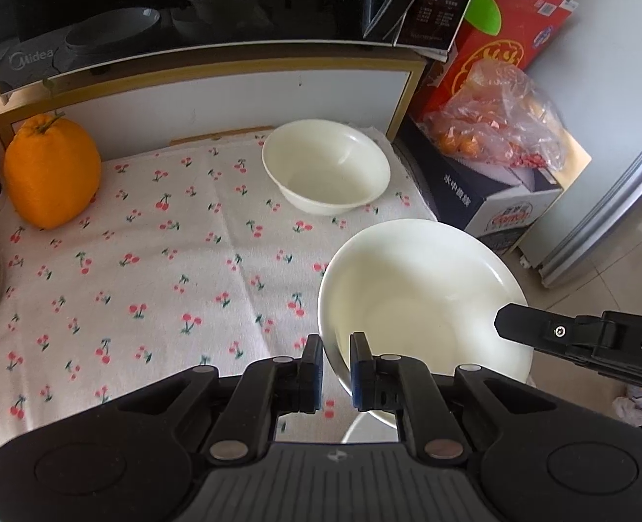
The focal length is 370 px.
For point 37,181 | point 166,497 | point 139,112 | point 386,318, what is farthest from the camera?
point 139,112

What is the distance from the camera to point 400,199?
1.154ft

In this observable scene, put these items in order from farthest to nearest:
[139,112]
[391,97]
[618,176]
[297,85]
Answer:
[618,176] → [391,97] → [297,85] → [139,112]

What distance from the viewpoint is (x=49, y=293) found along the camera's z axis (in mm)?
227

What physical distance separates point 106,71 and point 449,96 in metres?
0.521

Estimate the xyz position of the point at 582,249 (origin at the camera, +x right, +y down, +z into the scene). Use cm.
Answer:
(52.8, -2.2, 59.8)

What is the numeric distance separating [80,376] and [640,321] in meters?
0.309

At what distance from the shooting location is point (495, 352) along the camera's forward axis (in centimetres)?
16.8

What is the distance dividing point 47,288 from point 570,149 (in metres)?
0.817

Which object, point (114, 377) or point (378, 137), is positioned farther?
point (378, 137)

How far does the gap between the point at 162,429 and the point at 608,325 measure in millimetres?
141

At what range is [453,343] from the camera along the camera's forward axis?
18.3 centimetres

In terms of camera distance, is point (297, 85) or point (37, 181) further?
point (297, 85)

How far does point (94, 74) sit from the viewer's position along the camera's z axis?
26.9cm

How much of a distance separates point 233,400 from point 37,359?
22.8 cm

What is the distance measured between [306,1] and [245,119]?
0.160 metres

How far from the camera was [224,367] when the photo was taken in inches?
9.29

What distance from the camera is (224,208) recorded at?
30.8 centimetres

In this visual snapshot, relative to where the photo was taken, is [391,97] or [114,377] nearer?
[114,377]

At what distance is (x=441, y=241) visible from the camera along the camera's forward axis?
191mm

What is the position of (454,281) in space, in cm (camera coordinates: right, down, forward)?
(7.4, 1.2, 19.1)

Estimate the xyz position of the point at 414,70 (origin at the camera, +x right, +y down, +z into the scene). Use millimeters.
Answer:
(115, -238, 400)

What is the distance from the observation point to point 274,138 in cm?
31.4
